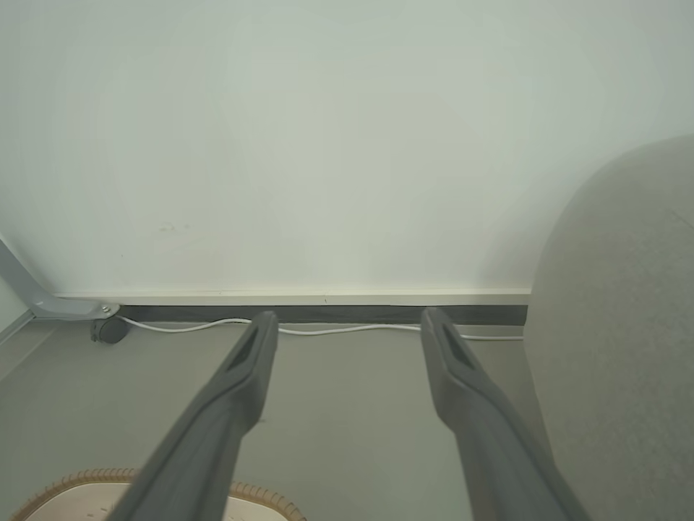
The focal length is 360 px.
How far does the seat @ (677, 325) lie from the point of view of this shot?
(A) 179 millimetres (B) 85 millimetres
(A)
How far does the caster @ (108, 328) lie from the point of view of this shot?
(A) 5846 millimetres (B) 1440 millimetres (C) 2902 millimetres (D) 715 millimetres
(D)
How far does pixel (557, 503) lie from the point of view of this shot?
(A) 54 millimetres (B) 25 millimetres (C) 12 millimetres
(A)
